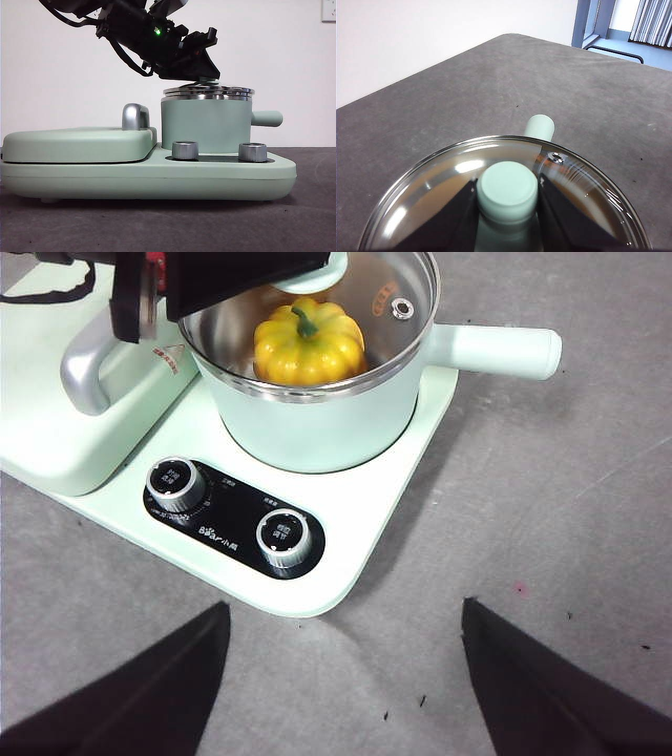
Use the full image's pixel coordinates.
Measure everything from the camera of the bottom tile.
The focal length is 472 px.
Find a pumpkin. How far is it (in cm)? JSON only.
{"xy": [308, 345], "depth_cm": 32.1}
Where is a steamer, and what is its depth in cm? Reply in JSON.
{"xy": [315, 419], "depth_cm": 27.7}
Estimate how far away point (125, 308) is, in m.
0.228
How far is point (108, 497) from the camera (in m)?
0.330
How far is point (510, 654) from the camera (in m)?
0.091
